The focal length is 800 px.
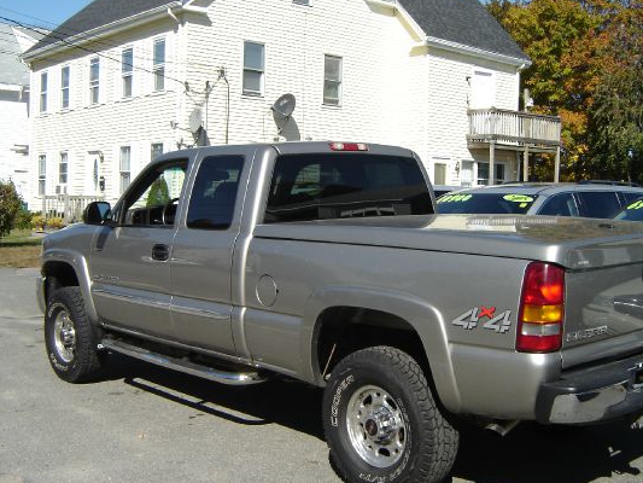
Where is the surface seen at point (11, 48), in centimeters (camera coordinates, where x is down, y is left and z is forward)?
(-921, 1484, 3853)

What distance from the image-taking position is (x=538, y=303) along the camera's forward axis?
3692 millimetres

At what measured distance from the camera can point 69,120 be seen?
27139mm

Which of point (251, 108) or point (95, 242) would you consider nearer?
point (95, 242)

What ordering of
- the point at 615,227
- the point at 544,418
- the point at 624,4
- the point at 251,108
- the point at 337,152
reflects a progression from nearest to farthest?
the point at 544,418 < the point at 615,227 < the point at 337,152 < the point at 251,108 < the point at 624,4

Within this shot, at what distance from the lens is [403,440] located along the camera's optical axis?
4326mm

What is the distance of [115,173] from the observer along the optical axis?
2462cm

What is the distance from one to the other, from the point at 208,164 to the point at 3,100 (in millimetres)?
33281

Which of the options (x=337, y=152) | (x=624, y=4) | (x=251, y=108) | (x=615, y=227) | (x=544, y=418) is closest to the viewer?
(x=544, y=418)

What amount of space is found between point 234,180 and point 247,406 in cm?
193

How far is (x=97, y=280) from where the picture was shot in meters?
6.61

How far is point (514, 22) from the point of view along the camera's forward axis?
3354 centimetres

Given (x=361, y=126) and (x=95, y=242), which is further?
(x=361, y=126)

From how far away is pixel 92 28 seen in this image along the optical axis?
25.0 m

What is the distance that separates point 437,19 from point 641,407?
80.6 ft

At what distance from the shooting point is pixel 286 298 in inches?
189

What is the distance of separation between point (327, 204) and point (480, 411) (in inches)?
82.3

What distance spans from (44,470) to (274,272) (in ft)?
6.05

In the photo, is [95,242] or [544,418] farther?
[95,242]

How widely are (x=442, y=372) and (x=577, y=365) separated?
659 mm

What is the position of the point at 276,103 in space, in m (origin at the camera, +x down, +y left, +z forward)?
(-3.81, 1.23, 22.02)

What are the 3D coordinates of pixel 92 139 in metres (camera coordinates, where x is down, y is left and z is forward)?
(-3.27, 7.34, 25.71)

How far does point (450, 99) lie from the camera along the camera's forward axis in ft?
85.9
